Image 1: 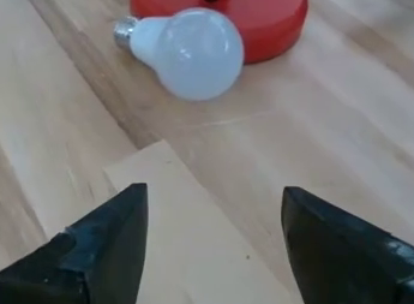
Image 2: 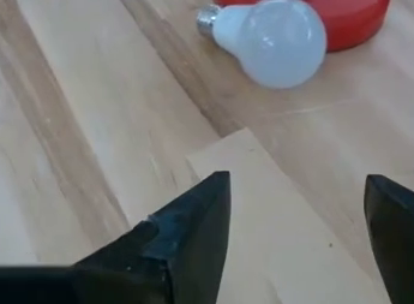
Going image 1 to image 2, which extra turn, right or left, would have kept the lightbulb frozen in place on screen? right
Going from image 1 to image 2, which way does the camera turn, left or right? left
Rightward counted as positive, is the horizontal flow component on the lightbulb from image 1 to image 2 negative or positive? positive
